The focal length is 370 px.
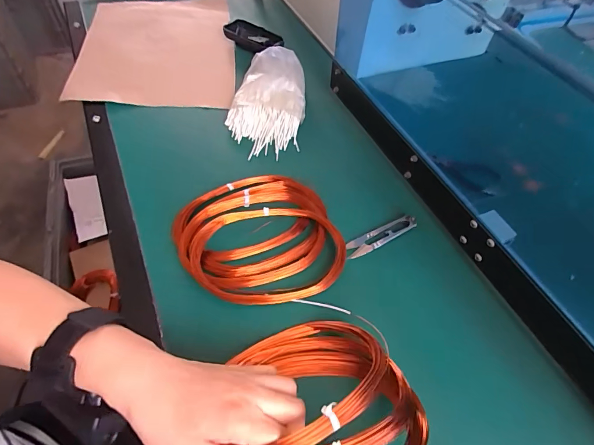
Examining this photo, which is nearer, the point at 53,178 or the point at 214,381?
the point at 214,381

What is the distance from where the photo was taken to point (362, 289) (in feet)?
1.298

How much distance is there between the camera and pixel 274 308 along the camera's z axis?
38.0cm

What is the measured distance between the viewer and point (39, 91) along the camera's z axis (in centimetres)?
177.3

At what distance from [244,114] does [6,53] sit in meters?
1.688

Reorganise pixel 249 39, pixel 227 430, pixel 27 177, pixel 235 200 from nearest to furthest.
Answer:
pixel 227 430, pixel 235 200, pixel 249 39, pixel 27 177

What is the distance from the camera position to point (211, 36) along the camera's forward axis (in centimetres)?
69.6

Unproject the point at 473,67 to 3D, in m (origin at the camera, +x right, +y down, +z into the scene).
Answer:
(0.374, -0.327, 0.760)

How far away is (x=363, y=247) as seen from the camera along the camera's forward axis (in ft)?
1.395

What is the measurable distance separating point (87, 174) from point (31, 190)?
0.567 metres

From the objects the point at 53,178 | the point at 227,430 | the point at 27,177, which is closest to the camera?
the point at 227,430

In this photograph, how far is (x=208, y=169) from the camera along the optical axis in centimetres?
50.0

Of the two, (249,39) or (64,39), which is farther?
(64,39)

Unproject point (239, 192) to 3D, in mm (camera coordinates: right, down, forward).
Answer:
(-69, -37, 446)

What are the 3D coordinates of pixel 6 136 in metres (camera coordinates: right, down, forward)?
(-1.250, -0.370, 1.636)

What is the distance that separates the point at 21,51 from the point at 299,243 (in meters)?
1.973

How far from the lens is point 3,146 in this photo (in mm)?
1602

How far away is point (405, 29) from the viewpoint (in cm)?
61.0

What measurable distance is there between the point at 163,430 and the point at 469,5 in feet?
2.513

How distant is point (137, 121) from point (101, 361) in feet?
1.294

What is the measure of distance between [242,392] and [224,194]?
25.5cm

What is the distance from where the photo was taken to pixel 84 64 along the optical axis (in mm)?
607

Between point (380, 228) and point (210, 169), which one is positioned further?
point (210, 169)
